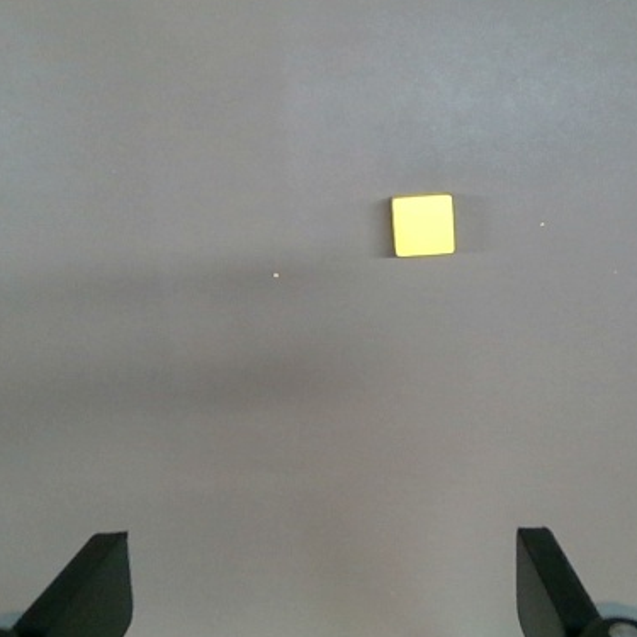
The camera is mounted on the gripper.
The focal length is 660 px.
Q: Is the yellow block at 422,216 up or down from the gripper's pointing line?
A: Up.
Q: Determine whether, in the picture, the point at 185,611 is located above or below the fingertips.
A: Below.
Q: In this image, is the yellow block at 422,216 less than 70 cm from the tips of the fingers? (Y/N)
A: Y.
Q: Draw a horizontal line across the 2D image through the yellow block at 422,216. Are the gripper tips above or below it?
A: Below.
